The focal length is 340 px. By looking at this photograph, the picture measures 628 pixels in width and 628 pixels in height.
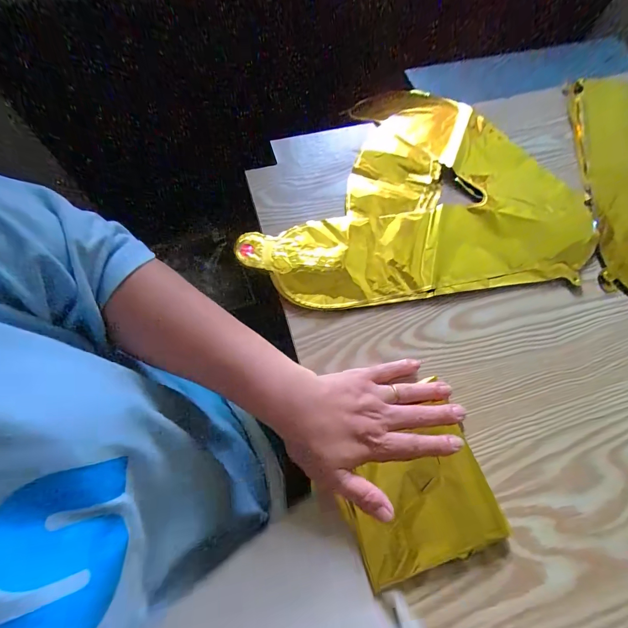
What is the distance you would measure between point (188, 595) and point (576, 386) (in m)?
0.389

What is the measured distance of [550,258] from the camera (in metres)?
0.392

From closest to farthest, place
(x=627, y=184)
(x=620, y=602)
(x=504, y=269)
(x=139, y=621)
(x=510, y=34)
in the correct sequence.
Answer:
(x=139, y=621) → (x=620, y=602) → (x=504, y=269) → (x=627, y=184) → (x=510, y=34)

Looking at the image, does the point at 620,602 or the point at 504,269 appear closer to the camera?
the point at 620,602

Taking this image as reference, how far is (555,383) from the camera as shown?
0.340m

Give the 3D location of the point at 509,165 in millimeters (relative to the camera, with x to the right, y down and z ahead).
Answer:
(254, -193, 444)

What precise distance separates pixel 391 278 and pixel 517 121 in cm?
32.8

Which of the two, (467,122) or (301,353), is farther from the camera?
(467,122)

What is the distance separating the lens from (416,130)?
45.1 cm

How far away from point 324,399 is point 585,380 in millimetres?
272

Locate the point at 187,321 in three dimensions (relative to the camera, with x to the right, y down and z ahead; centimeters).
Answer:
(-10.2, 0.6, 27.6)

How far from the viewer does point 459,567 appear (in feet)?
0.901

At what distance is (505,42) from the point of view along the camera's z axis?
56.7cm

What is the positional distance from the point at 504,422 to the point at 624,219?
0.316m

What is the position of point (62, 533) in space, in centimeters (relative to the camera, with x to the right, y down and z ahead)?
(-11.7, 10.2, 15.9)

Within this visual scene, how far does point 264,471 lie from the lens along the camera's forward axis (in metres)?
0.282

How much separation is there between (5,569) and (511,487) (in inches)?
13.51

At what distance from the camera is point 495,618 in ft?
0.862

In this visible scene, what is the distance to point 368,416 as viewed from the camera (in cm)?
28.6

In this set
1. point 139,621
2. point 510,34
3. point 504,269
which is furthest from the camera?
point 510,34

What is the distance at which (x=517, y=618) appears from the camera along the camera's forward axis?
0.866ft

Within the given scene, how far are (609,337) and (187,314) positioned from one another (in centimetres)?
42.5

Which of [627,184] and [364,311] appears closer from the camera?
[364,311]
